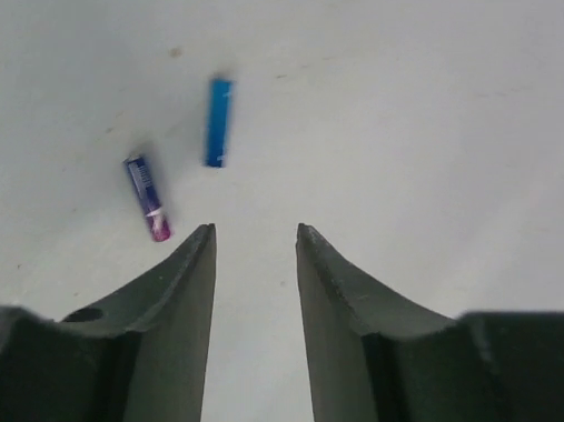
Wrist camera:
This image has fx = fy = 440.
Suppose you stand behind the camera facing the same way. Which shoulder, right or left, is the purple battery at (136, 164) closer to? Left
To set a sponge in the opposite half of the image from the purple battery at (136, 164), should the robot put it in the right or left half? Right
